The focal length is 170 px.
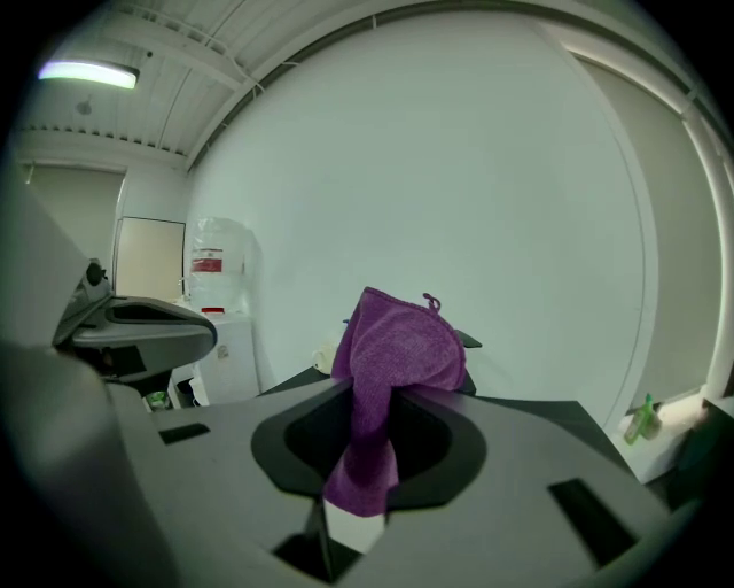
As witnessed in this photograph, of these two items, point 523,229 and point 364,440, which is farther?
point 523,229

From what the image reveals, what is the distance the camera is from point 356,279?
52.9cm

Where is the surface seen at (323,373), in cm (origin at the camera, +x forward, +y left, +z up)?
(50.2, 14.1, -25.1)

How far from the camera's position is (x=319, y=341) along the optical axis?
608 mm

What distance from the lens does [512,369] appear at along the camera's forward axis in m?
0.35

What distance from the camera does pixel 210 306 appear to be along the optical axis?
663 mm

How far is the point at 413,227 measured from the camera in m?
0.45

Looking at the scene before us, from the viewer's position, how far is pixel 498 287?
0.37 meters

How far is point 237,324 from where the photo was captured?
28.33 inches

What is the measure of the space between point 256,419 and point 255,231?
3.158 ft

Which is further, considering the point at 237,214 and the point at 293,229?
the point at 237,214

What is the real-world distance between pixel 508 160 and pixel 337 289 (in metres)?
0.63

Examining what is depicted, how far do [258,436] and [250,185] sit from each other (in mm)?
1199

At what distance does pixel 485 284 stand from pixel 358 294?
354 mm

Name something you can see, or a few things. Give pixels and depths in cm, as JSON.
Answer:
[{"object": "cloth", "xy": [395, 351], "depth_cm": 9.3}]

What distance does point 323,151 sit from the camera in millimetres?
559

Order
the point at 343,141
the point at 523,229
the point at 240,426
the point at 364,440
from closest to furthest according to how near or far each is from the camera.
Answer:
the point at 240,426 < the point at 364,440 < the point at 523,229 < the point at 343,141

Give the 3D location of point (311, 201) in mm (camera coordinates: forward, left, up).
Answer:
(591, 219, 346)
